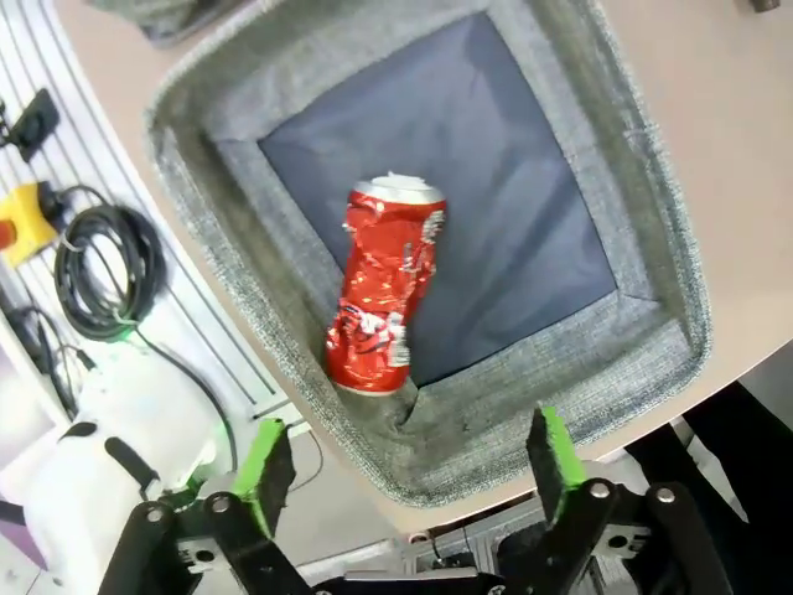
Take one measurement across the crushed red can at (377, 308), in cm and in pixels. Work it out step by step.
Real span ≈ 12.6 cm
Edge pixels: (362, 395), (402, 175)
Span in pixels = √((402 − 362)² + (395 − 175)²) = 224 px
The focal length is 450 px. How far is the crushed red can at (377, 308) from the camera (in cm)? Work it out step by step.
Distance = focal length × real span ÷ span in pixels = 450 × 12.6 ÷ 224 = 25.3 cm
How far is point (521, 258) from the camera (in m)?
0.283
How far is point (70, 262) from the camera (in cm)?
42.1
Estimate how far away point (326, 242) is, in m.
0.284
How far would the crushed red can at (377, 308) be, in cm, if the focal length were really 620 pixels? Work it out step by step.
Distance = focal length × real span ÷ span in pixels = 620 × 12.6 ÷ 224 = 34.9 cm
